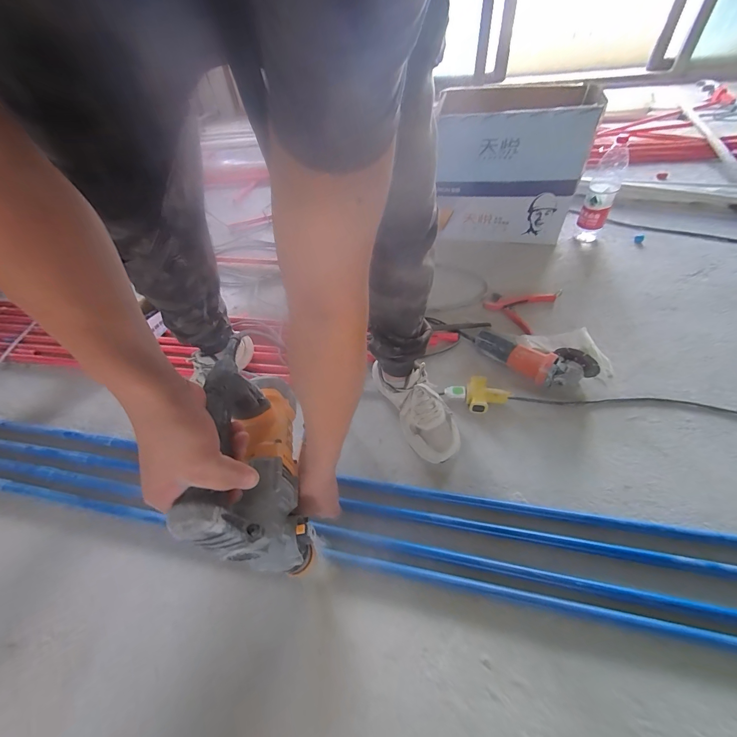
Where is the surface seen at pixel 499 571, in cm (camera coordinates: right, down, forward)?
(21.6, 33.5, 53.7)

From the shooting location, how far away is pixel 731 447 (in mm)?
651

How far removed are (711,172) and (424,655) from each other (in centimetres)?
237.7

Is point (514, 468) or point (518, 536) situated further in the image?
point (514, 468)

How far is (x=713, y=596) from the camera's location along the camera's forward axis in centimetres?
49.3

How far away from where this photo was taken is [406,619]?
0.514 metres

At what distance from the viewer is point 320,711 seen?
0.455 m

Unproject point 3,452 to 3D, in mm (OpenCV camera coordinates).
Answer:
(-854, 197, 762)

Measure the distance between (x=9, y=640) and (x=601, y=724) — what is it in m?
0.912

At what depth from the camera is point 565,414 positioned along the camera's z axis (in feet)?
2.377

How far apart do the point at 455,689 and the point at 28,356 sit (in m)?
1.397

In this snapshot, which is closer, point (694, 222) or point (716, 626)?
point (716, 626)

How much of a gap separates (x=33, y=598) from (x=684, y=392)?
1.388m

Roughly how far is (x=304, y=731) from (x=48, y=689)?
16.00 inches

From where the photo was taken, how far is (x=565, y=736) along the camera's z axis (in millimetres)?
422

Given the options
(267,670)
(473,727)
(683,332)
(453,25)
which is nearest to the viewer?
(473,727)

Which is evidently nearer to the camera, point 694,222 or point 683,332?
point 683,332

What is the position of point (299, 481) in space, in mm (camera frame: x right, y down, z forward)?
(-95, 155, 446)

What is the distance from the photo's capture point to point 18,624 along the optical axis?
0.559 meters

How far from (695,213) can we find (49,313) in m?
1.796

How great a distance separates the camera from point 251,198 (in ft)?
6.009

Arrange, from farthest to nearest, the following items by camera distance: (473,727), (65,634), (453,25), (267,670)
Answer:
(453,25), (65,634), (267,670), (473,727)

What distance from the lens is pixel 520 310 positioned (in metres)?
0.975
